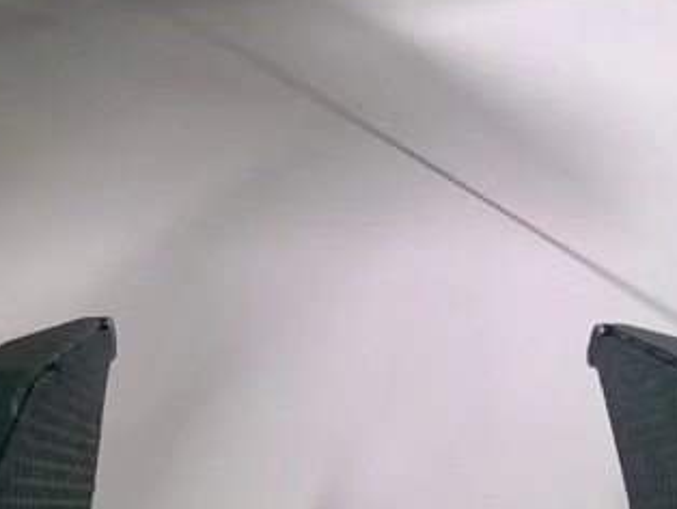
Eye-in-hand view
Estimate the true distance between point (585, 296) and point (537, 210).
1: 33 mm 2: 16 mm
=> 1: 33 mm
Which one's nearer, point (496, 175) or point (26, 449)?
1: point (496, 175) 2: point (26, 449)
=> 2: point (26, 449)
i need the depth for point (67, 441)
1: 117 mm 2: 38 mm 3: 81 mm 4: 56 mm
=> 3: 81 mm
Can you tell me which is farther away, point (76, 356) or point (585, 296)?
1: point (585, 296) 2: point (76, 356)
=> 1: point (585, 296)
